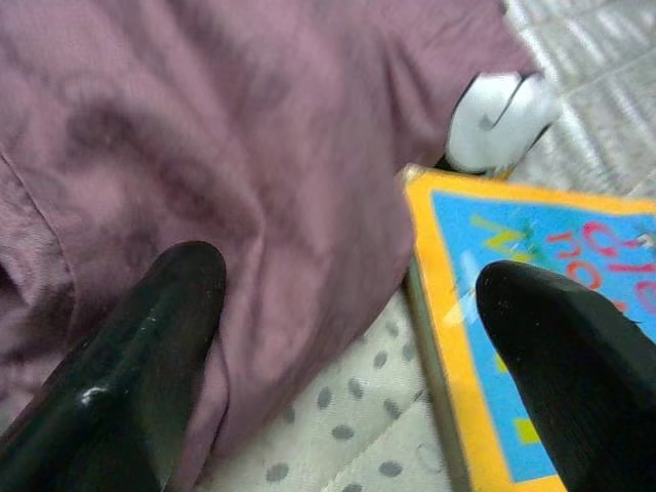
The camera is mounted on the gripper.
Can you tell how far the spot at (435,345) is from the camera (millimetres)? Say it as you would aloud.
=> one hundred seventy-three millimetres
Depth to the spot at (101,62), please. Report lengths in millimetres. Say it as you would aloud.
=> ninety-five millimetres
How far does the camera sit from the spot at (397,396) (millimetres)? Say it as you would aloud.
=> one hundred sixty-six millimetres
